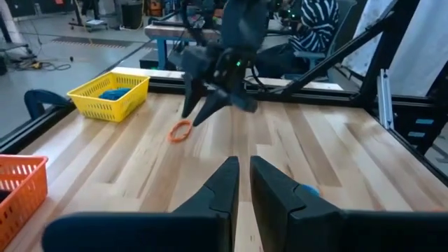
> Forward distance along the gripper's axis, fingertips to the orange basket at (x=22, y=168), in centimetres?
16.0 centimetres
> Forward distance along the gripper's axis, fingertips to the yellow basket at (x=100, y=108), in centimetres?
34.7 centimetres
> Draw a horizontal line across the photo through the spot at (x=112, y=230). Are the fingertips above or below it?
above
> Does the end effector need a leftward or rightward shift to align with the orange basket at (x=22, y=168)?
left
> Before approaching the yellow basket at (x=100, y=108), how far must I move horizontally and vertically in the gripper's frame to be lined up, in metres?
left 0.266 metres and down 0.065 metres
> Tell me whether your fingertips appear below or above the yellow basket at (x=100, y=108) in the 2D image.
below
